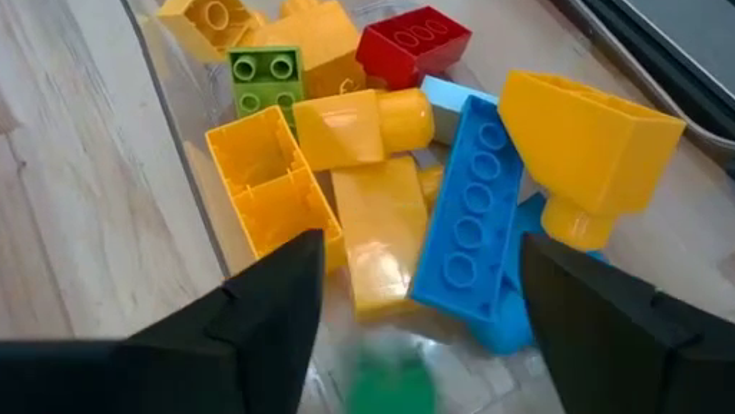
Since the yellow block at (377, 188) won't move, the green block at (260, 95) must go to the right in the image to meet it.
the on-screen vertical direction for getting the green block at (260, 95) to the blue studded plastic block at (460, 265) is down
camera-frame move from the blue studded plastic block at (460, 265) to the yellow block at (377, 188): 32 mm to the left, 29 mm up and 24 mm forward
